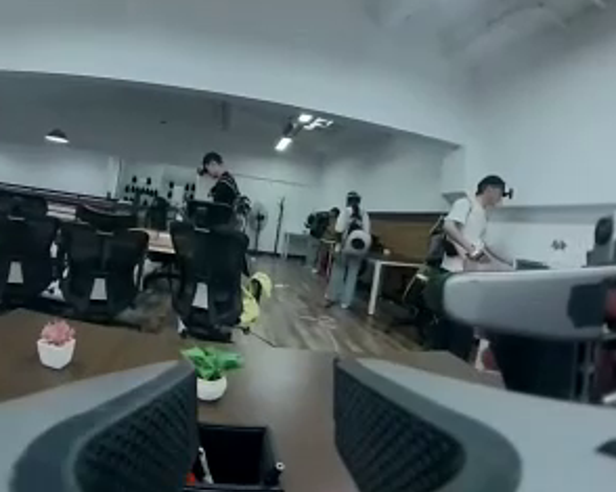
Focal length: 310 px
- Need the farther of the surface at (110, 185) and the surface at (126, 17) from the camera.
- The surface at (110, 185)
- Let me check the distance from the surface at (158, 206) to the surface at (497, 97).
- Roughly 13.7 feet
- what depth is the surface at (380, 248) at
- Roughly 16.0 feet
